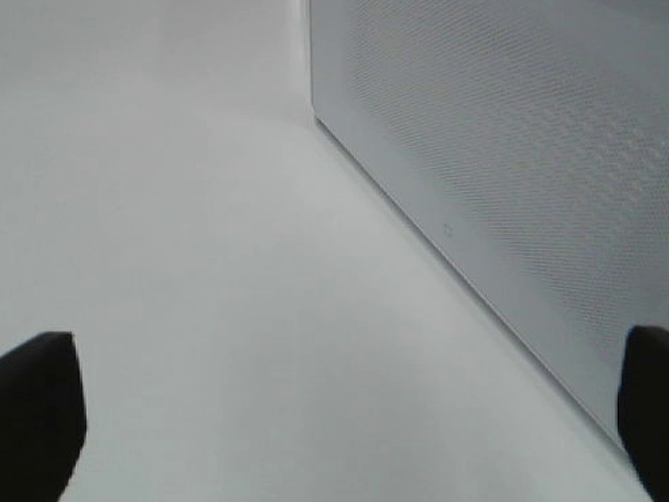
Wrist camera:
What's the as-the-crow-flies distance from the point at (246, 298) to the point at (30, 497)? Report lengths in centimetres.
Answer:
About 32.4 centimeters.
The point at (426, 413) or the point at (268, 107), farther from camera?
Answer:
The point at (268, 107).
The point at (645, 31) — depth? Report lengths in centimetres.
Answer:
About 23.4 centimeters.
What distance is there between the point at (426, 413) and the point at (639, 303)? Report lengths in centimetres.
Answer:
About 13.7 centimeters.
